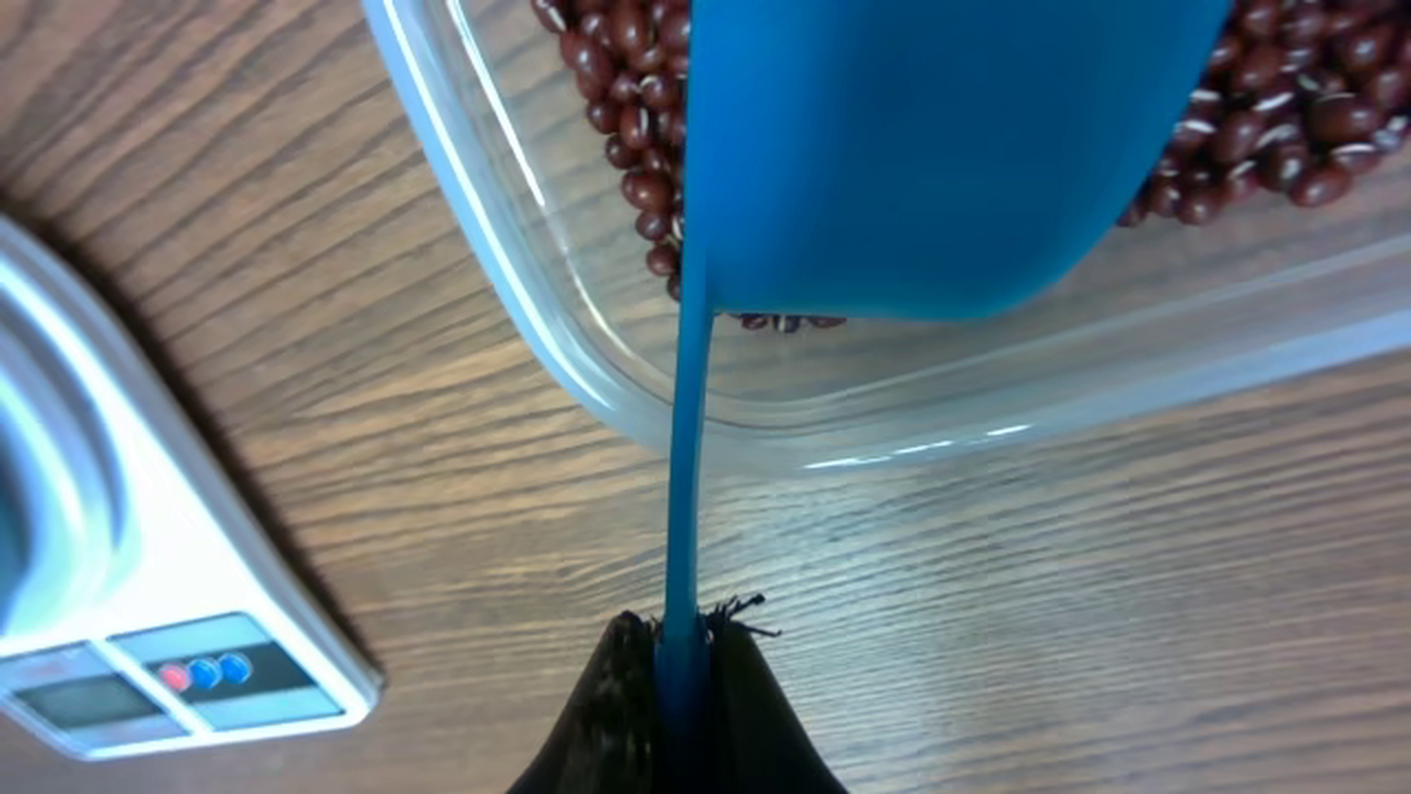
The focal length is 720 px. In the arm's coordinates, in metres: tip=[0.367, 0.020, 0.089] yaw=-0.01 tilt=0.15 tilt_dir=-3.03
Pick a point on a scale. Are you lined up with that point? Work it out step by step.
Scale: at (173, 649)
Going straight down, the gripper lands at: (757, 368)
Error right in the image ≈ -0.191 m
Error up in the image ≈ -0.109 m
Image right, in the arm's axes = (cos(yaw), sin(yaw)) = (cos(-0.01), sin(-0.01)) = (1.000, -0.010)
Image up, in the arm's axes = (-sin(yaw), cos(yaw)) = (0.010, 1.000)
Move = error right · image right + error up · image up = -0.191 · (1.000, -0.010) + (-0.109) · (0.010, 1.000) = (-0.192, -0.107) m
Target = tip + move = (0.367, 0.020) + (-0.192, -0.107) = (0.175, -0.087) m
Distance to move = √((-0.192)² + (-0.107)²) = 0.220 m
Lined up (within 0.02 m)? 0.220 ≥ 0.02, so no
